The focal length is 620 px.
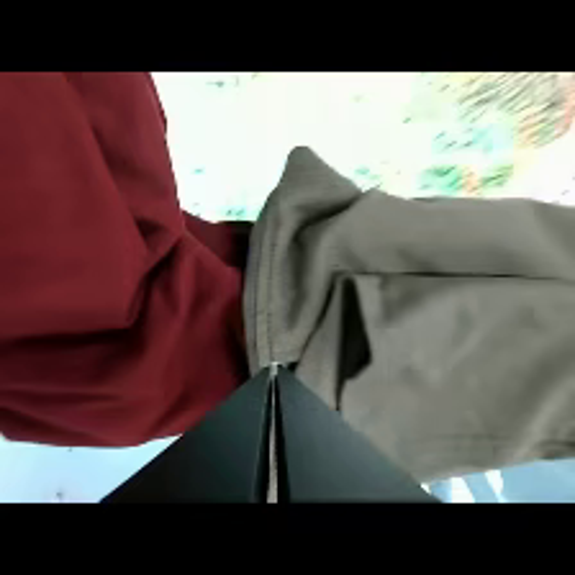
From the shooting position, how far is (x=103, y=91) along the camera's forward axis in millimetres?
233

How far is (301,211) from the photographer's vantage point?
0.278 metres

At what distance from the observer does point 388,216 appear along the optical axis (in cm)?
28.7

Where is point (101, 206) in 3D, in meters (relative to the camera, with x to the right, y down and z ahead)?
(-0.064, -0.035, 0.236)

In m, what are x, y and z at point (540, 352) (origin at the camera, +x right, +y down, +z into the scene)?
(0.144, 0.029, 0.325)

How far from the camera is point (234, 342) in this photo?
29.8 centimetres

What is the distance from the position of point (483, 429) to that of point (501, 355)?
4.6 centimetres

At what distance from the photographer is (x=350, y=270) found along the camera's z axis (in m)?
0.286

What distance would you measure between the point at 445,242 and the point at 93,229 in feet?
0.539

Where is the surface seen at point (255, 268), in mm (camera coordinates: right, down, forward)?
(-6, -13, 278)

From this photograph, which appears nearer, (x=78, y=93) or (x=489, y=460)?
(x=78, y=93)

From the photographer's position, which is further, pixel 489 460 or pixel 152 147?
pixel 489 460

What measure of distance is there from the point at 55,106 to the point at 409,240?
16.6 centimetres

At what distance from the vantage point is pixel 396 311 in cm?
29.0

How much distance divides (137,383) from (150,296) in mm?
39

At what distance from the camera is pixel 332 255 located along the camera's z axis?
0.918 ft

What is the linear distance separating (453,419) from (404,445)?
30 millimetres

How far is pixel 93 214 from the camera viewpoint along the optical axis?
23.6cm

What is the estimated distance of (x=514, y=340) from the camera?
322mm

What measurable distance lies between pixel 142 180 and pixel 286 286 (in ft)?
0.261
